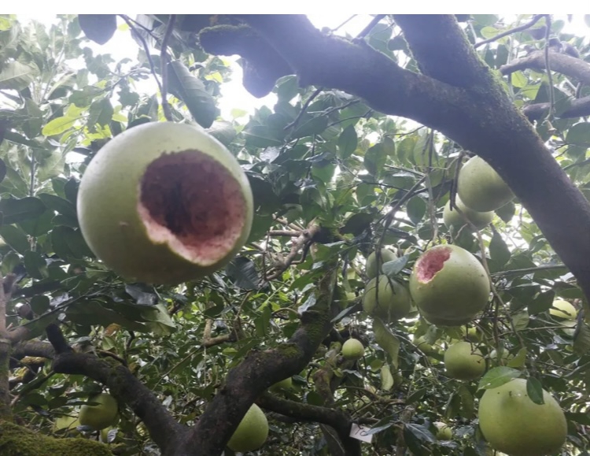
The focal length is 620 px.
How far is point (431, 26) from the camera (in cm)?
67.2
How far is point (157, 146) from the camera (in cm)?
55.2
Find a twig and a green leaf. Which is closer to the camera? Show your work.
Twig: pixel (166, 68), depth ≈ 57.3 cm
Green leaf: pixel (192, 94), depth ≈ 66.7 cm
Comparison: 57.3 < 66.7
Closer: twig
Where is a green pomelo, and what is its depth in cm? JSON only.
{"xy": [165, 204], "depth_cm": 59.6}
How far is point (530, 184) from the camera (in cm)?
72.0
